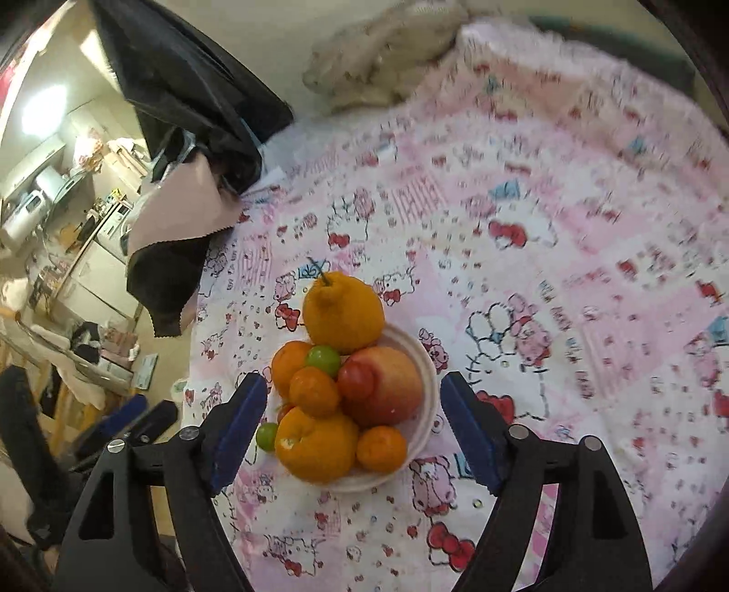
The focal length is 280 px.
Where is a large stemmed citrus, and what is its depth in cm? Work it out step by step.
Position in the image: (344, 316)
Edges: (304, 299), (382, 329)
Apparent size = sqrt((382 - 304)^2 + (329 - 299)^2) = 84 px
Actual size: about 8.4 cm
Distance from the camera = focal length * actual size / apparent size = 280 * 8.4 / 84 = 28.0 cm
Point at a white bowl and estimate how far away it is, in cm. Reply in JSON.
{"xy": [428, 396], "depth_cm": 25.3}
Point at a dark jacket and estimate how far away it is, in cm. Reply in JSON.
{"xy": [182, 91], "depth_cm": 55.7}
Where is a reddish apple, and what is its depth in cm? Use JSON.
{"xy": [387, 387], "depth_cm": 23.3}
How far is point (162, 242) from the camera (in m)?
0.439
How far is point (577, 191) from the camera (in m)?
0.285
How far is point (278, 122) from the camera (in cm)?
114.9
